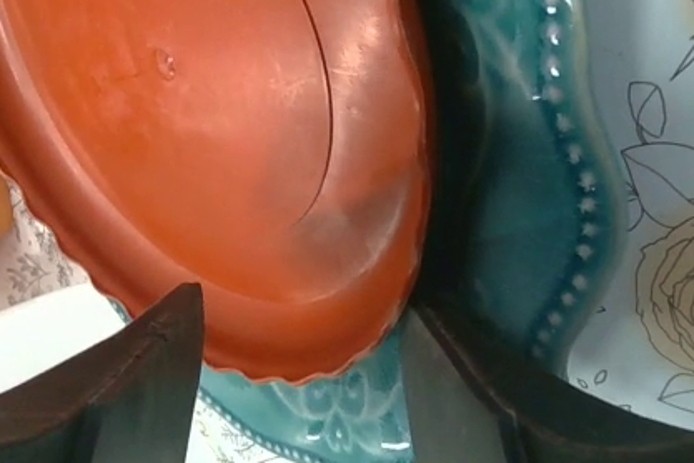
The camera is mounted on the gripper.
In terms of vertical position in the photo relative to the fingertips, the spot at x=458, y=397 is further down.
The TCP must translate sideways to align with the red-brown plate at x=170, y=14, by 3 cm to the left.
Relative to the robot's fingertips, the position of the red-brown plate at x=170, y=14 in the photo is higher.
